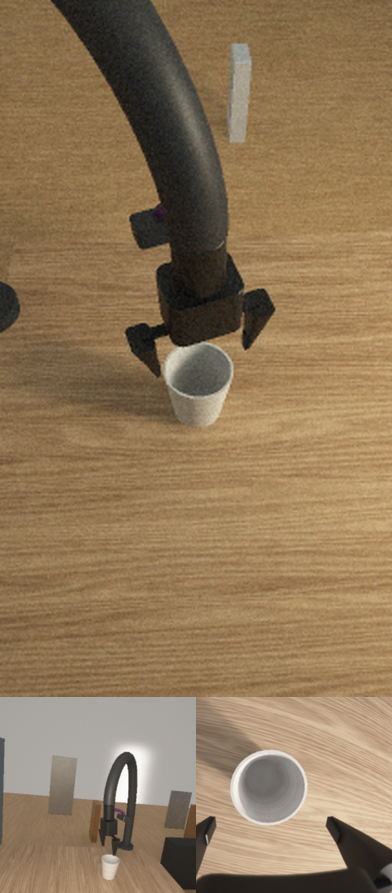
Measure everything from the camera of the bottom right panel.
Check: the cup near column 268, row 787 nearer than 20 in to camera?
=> Yep.
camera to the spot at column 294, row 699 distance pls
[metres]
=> 0.230 m.
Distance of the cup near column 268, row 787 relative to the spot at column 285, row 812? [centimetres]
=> 7.1 cm.
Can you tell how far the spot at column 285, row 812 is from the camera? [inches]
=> 7.7 in.
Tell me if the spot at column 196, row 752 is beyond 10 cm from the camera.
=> Yep.
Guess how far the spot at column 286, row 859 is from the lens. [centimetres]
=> 30.4 cm.
